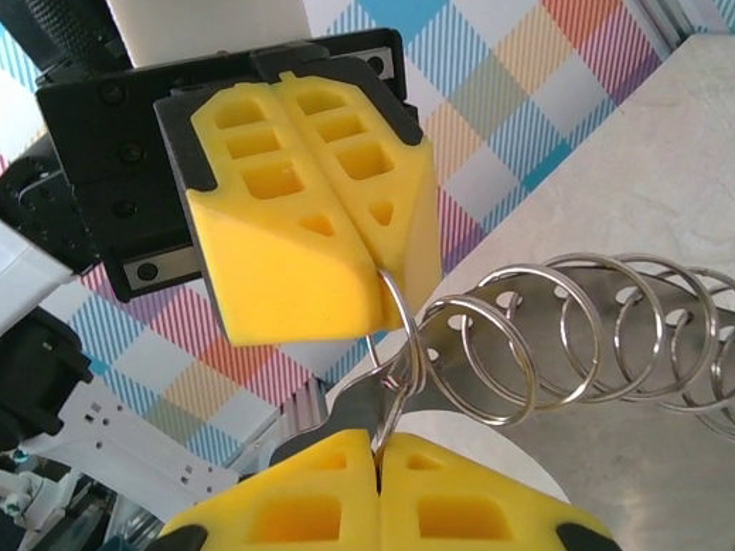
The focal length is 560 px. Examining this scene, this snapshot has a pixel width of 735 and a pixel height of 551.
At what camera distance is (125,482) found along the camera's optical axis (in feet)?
1.574

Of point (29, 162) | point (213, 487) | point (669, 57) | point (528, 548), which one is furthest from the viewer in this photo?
point (669, 57)

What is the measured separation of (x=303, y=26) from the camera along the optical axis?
0.511 ft

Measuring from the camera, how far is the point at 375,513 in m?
0.067

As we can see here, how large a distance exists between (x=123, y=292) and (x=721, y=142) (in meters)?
0.603

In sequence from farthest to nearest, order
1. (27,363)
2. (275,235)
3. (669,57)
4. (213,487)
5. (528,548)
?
(669,57) > (213,487) > (27,363) > (275,235) > (528,548)

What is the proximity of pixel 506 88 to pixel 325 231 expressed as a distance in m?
0.727

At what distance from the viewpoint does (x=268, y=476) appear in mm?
77

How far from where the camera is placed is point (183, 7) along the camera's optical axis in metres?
0.134

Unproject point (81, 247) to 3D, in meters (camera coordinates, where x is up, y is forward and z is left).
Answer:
(0.014, 0.266, 0.137)

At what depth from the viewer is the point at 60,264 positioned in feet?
0.918

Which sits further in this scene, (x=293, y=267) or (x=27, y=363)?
(x=27, y=363)

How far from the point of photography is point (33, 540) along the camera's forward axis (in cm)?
131.3

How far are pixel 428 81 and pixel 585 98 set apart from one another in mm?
238

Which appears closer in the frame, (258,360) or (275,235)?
(275,235)

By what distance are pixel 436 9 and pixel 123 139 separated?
650 millimetres

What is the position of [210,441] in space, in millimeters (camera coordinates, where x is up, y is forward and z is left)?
(-265, 902, 252)

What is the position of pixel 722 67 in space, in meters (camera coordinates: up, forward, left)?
(0.240, 0.624, -0.409)

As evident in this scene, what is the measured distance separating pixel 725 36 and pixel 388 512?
2.610ft

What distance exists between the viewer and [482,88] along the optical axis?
74.7cm

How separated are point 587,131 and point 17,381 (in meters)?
0.760

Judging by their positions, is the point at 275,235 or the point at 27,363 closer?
the point at 275,235

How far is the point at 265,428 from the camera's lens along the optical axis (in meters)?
0.895
